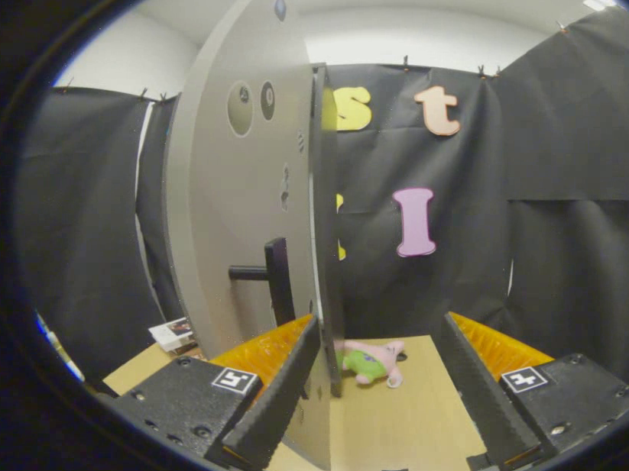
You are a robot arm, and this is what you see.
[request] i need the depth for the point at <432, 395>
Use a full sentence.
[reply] The distance between the lens and the point at <432, 395> is 52.3 centimeters.
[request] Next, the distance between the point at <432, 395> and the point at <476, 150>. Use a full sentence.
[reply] The actual distance between the point at <432, 395> and the point at <476, 150> is close to 111.5 centimeters.
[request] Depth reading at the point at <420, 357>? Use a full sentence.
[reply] The distance from the camera to the point at <420, 357> comes out to 78.0 centimeters.
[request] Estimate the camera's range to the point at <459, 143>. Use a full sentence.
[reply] The depth at the point at <459, 143> is 85.1 centimeters.
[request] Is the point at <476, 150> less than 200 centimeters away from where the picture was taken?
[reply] yep
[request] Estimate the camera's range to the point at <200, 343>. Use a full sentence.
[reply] Measured from the camera, the point at <200, 343> is 20.1 centimeters away.
